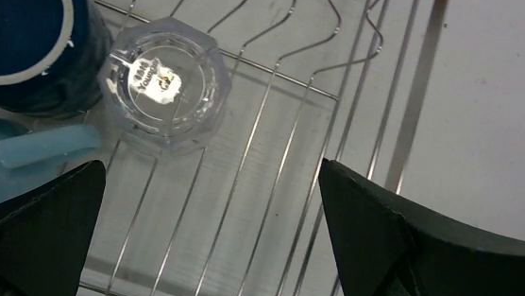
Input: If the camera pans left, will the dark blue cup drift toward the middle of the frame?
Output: yes
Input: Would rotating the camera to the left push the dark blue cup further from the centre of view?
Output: no
